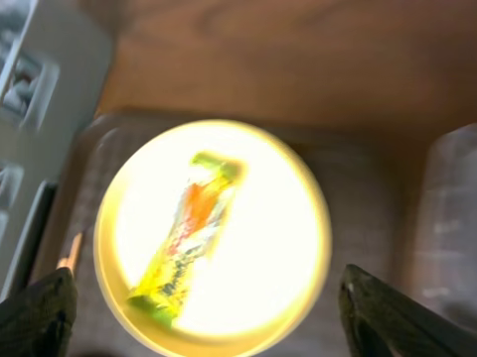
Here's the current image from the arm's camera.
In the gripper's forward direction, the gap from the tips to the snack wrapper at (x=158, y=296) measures 13 cm.
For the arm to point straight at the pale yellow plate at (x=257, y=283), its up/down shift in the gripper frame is 11 cm down.
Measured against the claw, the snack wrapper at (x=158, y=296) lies left.
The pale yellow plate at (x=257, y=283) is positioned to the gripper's right.
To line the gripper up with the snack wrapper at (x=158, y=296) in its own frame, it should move 4 cm left and 13 cm down.
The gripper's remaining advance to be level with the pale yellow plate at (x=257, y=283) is 12 cm.
